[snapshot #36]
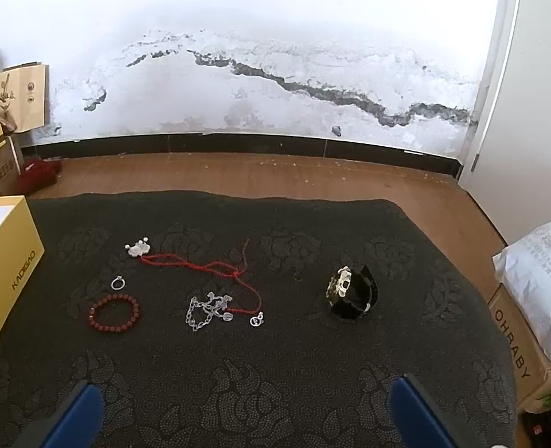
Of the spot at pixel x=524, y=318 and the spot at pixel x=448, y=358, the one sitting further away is the spot at pixel x=524, y=318.
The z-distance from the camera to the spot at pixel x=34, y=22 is 1.2 m.
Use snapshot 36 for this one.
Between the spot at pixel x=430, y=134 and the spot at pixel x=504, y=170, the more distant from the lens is the spot at pixel x=430, y=134.
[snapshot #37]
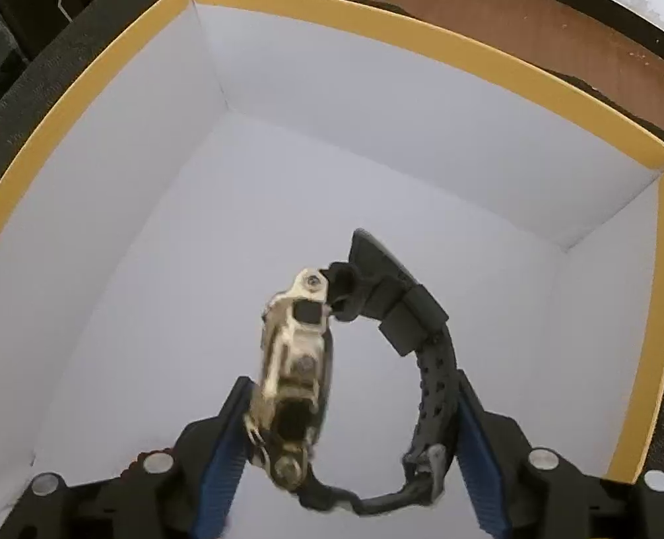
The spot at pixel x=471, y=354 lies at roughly 0.2 m from the camera.
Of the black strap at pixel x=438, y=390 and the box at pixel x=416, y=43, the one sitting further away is the box.
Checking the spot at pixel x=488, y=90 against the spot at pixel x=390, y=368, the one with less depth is the spot at pixel x=488, y=90.
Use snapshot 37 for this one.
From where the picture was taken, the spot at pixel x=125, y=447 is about 0.2 m away.
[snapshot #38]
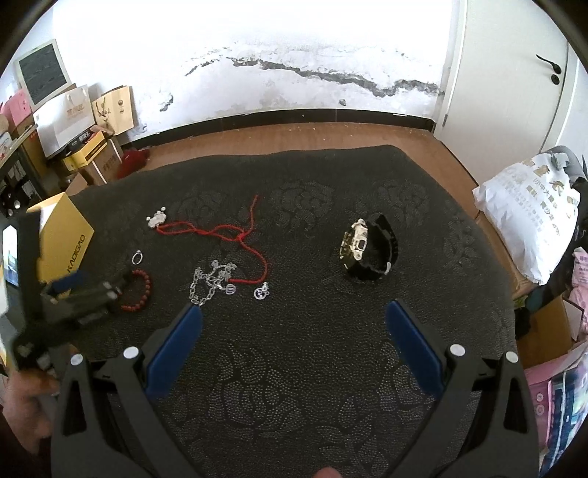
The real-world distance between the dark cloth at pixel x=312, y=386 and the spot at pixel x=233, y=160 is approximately 0.4 m.
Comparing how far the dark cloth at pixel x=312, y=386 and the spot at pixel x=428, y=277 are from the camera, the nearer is the dark cloth at pixel x=312, y=386.
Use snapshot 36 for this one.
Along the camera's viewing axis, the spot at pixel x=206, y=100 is 1.6 m out.
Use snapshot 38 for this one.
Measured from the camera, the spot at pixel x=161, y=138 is 1.4 m away.
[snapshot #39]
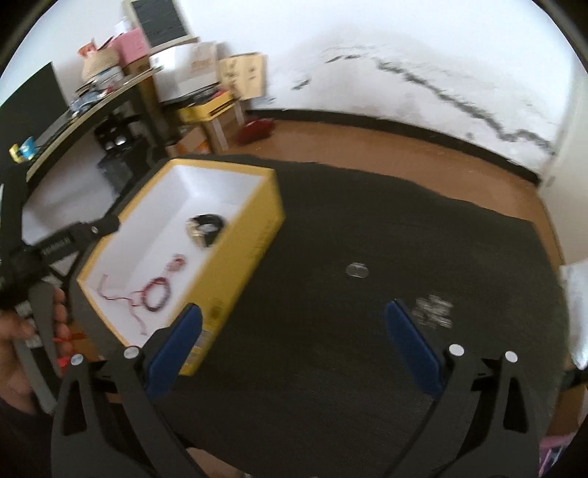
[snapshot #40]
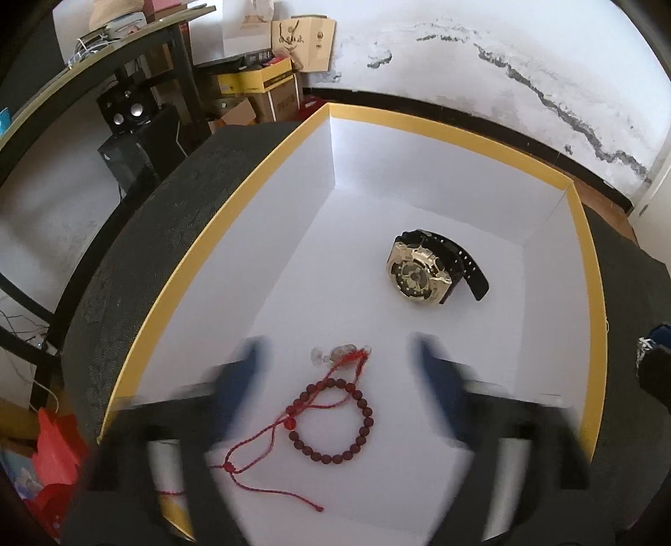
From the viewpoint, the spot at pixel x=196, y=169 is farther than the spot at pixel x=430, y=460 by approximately 0.2 m.
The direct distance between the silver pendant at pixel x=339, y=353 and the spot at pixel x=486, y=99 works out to 1.5 m.
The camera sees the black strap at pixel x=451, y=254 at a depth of 0.2 m.
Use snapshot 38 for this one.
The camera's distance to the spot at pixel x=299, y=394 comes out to 0.2 m.
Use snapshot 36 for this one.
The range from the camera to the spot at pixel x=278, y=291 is 0.5 m.
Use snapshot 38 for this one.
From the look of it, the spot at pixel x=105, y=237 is 0.3 m from the camera.
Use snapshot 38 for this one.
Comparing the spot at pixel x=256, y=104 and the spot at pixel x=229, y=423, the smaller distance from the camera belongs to the spot at pixel x=229, y=423.
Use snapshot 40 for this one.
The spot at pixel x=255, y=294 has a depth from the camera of 0.2 m.
